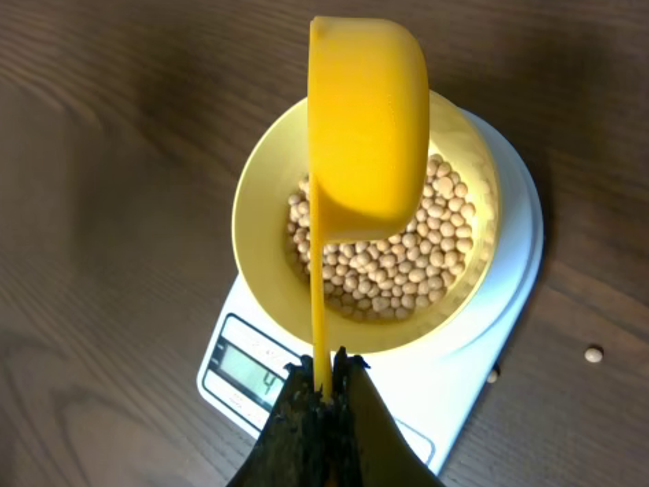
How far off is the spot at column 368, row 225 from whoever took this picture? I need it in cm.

~10.8 cm

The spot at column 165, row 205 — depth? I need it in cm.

~33.7 cm

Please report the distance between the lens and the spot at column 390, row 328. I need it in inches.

~8.0 in

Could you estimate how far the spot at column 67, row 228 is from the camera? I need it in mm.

~375 mm

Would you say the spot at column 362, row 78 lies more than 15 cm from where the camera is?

no

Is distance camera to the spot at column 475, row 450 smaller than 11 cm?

no

